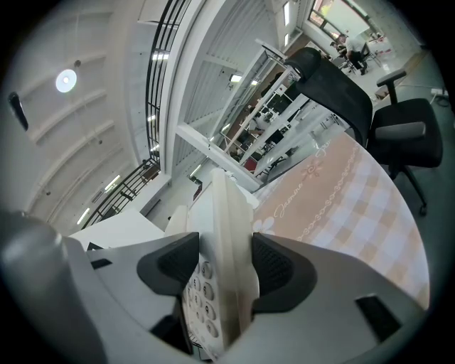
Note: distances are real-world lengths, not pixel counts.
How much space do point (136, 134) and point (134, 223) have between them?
155.90 inches

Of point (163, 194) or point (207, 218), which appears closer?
point (207, 218)

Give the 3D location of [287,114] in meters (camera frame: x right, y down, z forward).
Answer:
(0.918, -1.002, 1.327)

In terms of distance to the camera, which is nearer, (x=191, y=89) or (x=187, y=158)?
(x=191, y=89)

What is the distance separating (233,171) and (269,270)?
233.0cm

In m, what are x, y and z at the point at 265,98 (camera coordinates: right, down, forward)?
(0.547, -1.152, 1.231)

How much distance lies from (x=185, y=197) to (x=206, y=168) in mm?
1706

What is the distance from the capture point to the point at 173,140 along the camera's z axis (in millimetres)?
2557

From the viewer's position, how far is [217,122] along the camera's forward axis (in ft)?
6.118

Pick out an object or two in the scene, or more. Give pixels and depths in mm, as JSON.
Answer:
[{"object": "phone", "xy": [222, 242], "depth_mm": 76}]

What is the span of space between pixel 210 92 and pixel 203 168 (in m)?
3.389

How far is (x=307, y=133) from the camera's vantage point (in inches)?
54.77

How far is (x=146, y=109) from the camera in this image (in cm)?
231.8

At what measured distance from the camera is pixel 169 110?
1.908m

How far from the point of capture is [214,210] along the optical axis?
9.0cm

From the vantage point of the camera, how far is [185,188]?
15.952ft

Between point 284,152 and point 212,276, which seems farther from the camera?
point 284,152

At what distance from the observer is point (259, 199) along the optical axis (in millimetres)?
601
